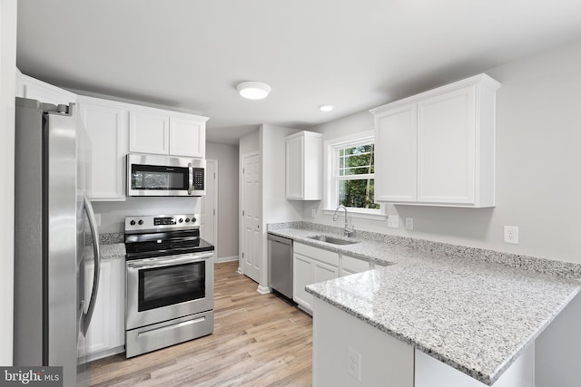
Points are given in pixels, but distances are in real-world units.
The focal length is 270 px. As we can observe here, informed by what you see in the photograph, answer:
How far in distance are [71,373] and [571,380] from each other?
2721 mm

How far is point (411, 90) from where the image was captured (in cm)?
258

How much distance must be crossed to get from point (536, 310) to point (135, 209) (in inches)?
128

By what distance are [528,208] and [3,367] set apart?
275 cm

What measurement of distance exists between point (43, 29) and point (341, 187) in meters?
3.17

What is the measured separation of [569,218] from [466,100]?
1025mm

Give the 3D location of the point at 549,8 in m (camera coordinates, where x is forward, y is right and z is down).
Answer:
(1.46, 1.38, -0.99)

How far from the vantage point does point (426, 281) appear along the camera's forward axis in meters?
1.67

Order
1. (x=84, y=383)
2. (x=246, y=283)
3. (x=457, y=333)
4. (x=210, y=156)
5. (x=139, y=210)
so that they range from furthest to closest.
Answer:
(x=210, y=156), (x=246, y=283), (x=139, y=210), (x=84, y=383), (x=457, y=333)

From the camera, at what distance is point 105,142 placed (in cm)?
256

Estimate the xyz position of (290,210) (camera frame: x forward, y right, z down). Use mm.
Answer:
(4117, -7, 260)

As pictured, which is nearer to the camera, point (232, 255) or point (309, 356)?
point (309, 356)

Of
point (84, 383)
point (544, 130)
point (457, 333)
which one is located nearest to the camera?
point (457, 333)

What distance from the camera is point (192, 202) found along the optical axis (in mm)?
3225

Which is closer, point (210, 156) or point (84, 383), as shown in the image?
point (84, 383)

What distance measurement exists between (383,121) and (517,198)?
48.6 inches

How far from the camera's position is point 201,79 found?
237cm

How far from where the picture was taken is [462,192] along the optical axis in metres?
2.04

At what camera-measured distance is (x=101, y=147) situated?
2533mm

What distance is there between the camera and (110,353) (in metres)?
2.36

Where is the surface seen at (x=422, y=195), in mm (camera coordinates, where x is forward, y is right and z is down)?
(2305, 1115, 15)

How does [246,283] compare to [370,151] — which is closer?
[370,151]

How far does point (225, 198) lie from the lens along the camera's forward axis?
5473 millimetres
